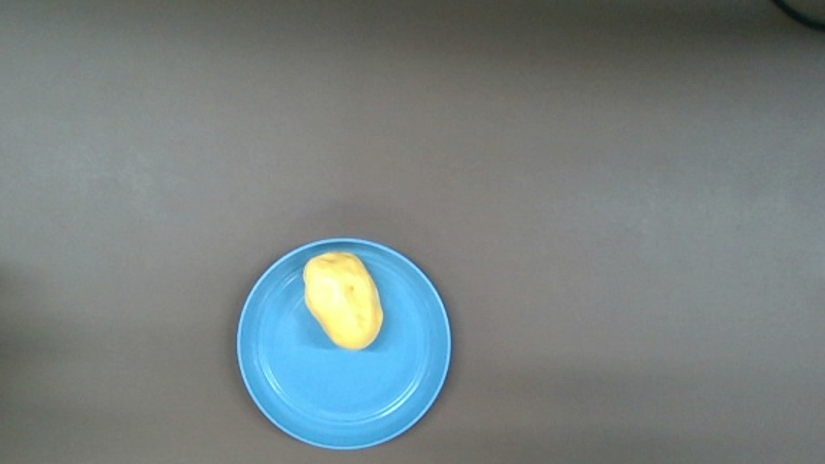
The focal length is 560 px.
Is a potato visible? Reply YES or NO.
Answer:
YES
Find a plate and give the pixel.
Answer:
(363, 393)
